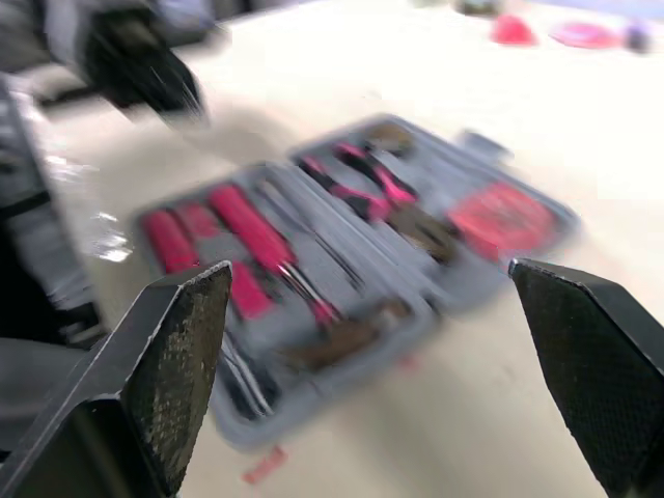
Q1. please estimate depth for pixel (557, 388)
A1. 8.2 centimeters

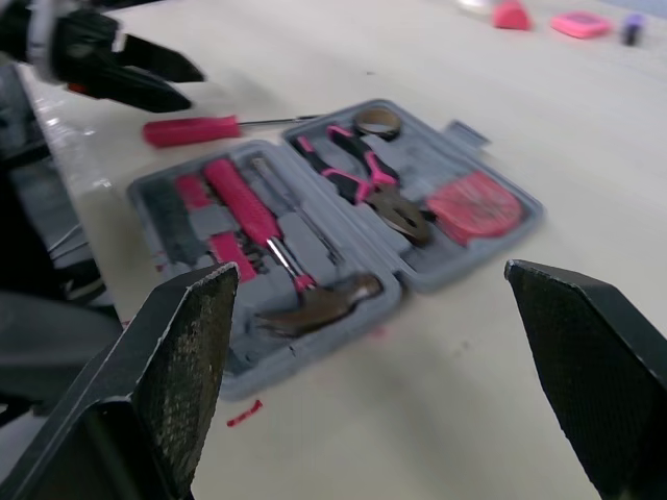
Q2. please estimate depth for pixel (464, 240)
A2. 26.5 centimeters

